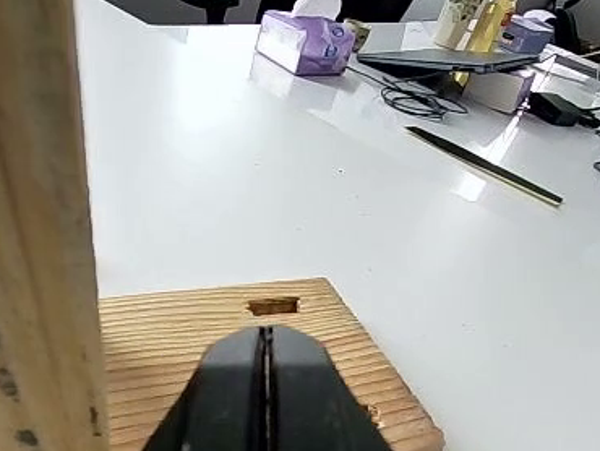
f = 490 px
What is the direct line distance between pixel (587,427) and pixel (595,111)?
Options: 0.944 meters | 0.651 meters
0.944 meters
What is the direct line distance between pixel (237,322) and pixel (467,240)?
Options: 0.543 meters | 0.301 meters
0.301 meters
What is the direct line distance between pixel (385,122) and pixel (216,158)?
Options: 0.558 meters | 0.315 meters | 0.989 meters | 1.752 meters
0.315 meters
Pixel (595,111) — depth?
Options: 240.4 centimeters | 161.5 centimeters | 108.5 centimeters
108.5 centimeters
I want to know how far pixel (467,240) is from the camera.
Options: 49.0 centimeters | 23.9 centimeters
49.0 centimeters
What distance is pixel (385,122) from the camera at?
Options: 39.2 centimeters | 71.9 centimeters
71.9 centimeters
